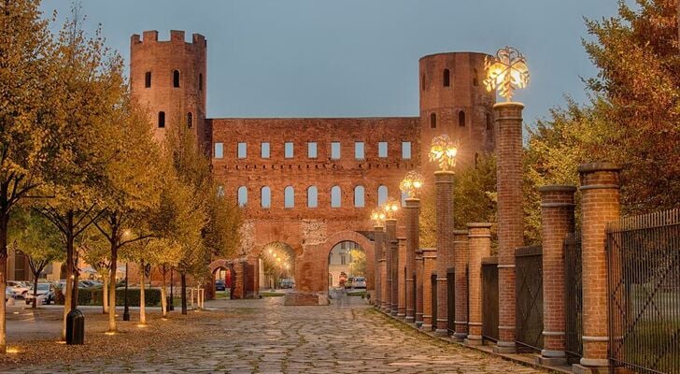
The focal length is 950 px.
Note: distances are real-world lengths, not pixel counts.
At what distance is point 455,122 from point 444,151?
3662 centimetres

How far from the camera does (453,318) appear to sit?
2341 cm

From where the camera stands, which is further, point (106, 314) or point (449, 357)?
point (106, 314)

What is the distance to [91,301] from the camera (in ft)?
171

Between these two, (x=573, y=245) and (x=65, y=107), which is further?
(x=65, y=107)

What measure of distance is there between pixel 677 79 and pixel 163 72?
48231 mm

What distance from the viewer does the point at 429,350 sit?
62.6ft

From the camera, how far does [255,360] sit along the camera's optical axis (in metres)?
16.5

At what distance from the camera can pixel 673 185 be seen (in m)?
18.1

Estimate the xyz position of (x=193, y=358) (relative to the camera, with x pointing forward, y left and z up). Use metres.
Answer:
(17.09, 2.64, -3.10)

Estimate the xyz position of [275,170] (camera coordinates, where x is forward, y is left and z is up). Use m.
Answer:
(66.25, 4.54, 1.14)

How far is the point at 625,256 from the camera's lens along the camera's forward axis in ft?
40.7

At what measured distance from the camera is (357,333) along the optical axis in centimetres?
2492

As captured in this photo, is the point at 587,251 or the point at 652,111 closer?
the point at 587,251

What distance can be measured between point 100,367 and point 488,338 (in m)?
8.38

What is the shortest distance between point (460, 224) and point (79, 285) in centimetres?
3131

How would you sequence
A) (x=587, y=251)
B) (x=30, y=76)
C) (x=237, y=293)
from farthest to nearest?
(x=237, y=293) → (x=30, y=76) → (x=587, y=251)

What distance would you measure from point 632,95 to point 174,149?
22297 mm

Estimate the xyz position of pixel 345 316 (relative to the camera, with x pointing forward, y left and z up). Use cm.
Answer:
(3594, -20, -491)

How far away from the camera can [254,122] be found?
66.6 metres

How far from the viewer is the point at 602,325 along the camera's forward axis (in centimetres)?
1293

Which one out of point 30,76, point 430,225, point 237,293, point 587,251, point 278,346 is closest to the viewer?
point 587,251

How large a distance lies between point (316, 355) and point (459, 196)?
97.0 ft
